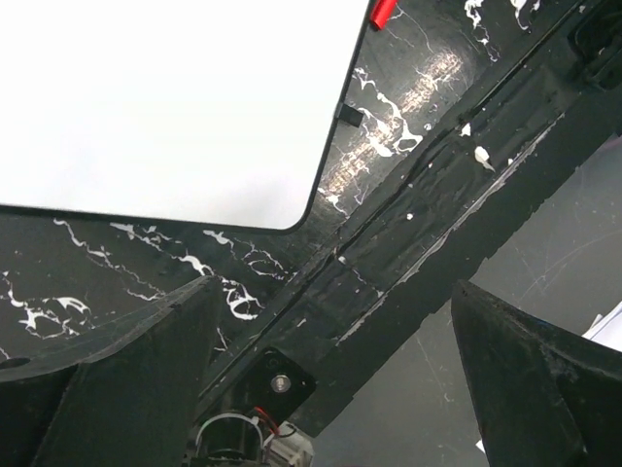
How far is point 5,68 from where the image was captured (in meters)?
0.210

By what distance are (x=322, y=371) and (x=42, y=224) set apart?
0.291m

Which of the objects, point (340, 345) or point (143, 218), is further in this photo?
point (340, 345)

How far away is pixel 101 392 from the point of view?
0.078 metres

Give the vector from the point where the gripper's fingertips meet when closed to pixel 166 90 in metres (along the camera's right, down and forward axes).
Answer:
(-0.094, -0.104, 0.109)

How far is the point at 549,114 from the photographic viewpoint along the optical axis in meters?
0.389

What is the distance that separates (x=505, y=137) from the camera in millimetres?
391

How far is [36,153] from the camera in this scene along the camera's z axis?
231 mm

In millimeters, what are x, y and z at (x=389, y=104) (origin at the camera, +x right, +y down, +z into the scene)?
(71, -115, 373)

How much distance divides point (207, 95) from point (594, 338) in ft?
1.562

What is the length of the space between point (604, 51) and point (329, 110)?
0.266m

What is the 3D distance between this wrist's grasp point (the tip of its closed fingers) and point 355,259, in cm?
26.2

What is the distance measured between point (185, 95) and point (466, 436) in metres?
0.465

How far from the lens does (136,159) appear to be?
263 millimetres

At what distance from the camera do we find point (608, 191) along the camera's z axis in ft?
1.357

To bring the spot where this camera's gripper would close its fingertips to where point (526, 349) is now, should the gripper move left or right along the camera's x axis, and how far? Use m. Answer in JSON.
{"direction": "right", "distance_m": 0.038}

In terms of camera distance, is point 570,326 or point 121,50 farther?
point 570,326

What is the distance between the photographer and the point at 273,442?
44.6cm

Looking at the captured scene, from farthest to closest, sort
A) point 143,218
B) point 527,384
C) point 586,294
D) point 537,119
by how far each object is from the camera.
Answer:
1. point 586,294
2. point 537,119
3. point 143,218
4. point 527,384

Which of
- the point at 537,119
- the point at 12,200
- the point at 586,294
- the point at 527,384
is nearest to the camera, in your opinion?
the point at 527,384

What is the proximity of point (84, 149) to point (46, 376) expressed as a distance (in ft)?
0.687

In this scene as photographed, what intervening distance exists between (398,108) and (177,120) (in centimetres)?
19.8

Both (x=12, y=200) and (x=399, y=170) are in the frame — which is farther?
(x=399, y=170)

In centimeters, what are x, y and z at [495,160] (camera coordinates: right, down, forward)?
(17.9, -7.1, 39.6)

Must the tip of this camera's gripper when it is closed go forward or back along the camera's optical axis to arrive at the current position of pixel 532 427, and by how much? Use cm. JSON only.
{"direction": "back", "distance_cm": 6.5}

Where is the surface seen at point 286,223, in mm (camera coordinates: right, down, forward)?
(-20, -8, 356)

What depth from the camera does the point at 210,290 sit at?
14.4 centimetres
